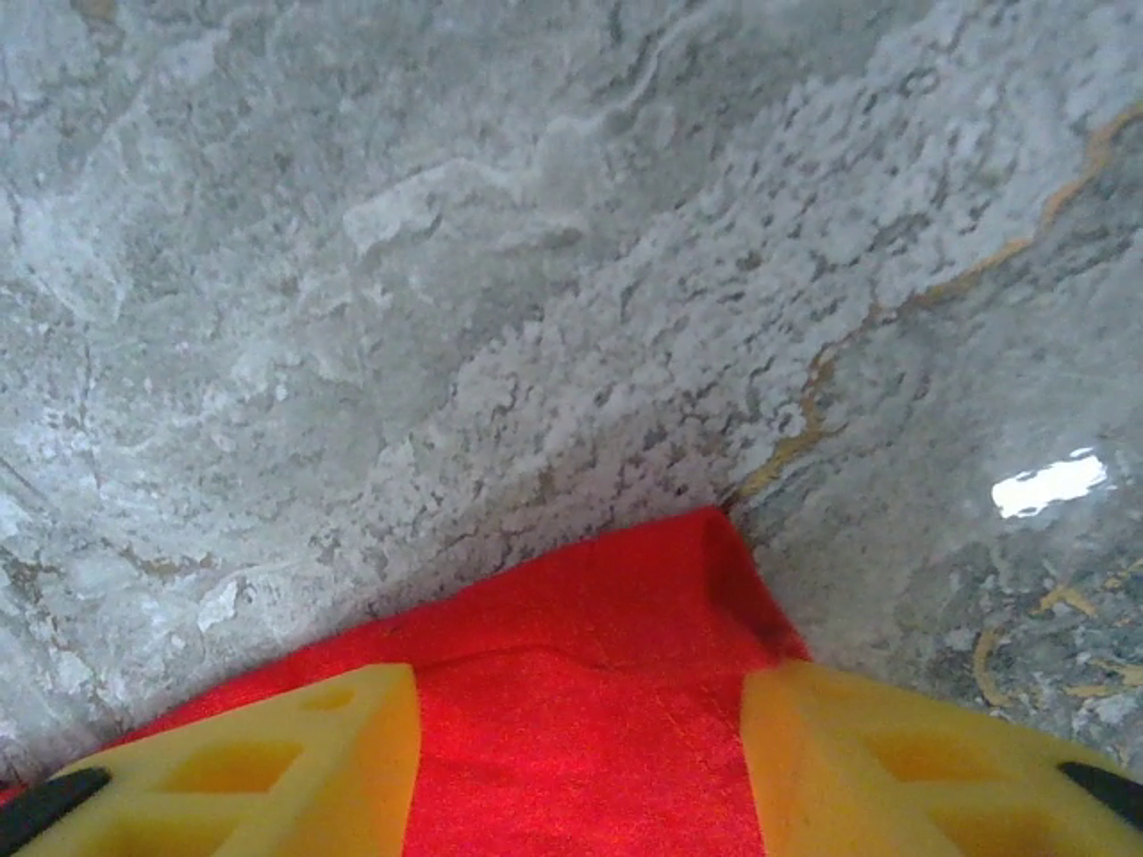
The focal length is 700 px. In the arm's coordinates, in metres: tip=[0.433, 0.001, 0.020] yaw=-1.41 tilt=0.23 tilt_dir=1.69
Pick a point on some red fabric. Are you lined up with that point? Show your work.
Red fabric: pixel (581, 673)
Going straight down, the gripper lands at: (583, 686)
Error right in the image ≈ -0.001 m
Error up in the image ≈ 0.002 m
Image right, in the arm's axes = (cos(yaw), sin(yaw)) = (cos(-1.41), sin(-1.41)) = (0.160, -0.987)
Image up, in the arm's axes = (-sin(yaw), cos(yaw)) = (0.987, 0.160)
Move = error right × image right + error up × image up = -0.001 × (0.160, -0.987) + 0.002 × (0.987, 0.160) = (0.002, 0.001) m
Target = tip + move = (0.433, 0.001) + (0.002, 0.001) = (0.435, 0.002) m
Distance to move = √(0.002² + 0.001²) = 0.002 m
Lined up (within 0.02 m)? 0.002 < 0.02, so yes
